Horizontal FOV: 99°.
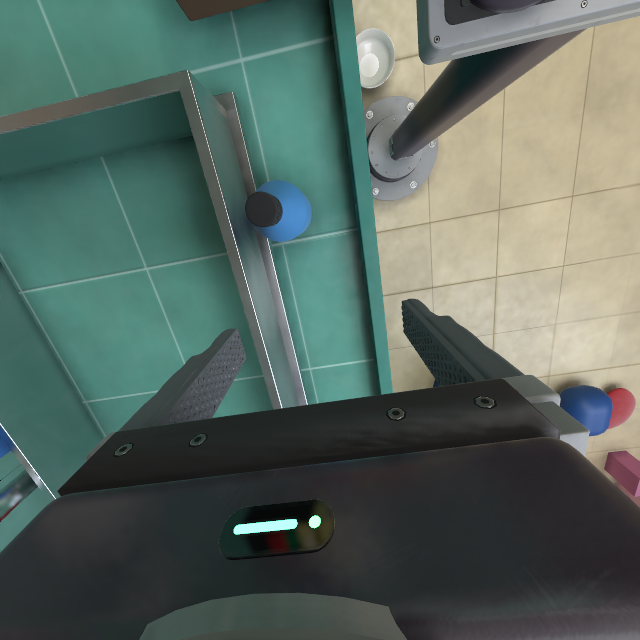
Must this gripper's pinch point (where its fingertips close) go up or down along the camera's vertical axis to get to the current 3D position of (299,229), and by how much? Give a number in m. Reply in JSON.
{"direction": "up", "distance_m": 0.109}

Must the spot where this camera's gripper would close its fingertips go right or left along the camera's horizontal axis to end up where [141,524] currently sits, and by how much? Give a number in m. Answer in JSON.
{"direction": "left", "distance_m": 0.033}

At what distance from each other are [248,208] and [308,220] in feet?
0.412

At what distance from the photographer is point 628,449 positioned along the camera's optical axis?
163.3 cm

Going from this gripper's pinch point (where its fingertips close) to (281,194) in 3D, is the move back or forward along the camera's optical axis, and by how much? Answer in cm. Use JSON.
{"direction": "forward", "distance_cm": 8.4}

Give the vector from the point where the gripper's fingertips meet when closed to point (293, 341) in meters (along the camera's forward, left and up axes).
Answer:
(0.265, 0.044, -0.028)

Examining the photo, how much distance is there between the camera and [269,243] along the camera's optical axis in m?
0.392

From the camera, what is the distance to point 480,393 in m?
0.067

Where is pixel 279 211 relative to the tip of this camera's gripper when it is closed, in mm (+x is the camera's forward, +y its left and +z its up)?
(49, 35, 101)

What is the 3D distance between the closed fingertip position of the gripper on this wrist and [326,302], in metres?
0.257

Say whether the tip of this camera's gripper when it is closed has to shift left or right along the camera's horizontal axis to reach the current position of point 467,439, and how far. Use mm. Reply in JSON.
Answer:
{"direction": "right", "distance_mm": 30}

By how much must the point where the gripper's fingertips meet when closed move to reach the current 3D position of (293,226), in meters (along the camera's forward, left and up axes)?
(0.107, 0.029, 0.108)

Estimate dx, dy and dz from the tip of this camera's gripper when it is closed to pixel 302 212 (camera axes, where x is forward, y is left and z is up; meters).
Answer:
(0.110, 0.019, 0.124)

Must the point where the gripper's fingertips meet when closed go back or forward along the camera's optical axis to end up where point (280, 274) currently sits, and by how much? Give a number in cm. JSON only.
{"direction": "forward", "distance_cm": 24.0}

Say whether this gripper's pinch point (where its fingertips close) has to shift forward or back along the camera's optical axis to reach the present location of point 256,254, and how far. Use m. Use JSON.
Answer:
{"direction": "forward", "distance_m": 0.184}

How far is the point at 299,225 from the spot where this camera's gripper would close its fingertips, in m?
0.162

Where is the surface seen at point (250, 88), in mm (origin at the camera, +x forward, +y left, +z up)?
(343, 88, 292)

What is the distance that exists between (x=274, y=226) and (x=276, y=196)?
0.028 metres

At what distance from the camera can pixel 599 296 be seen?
51.59 inches
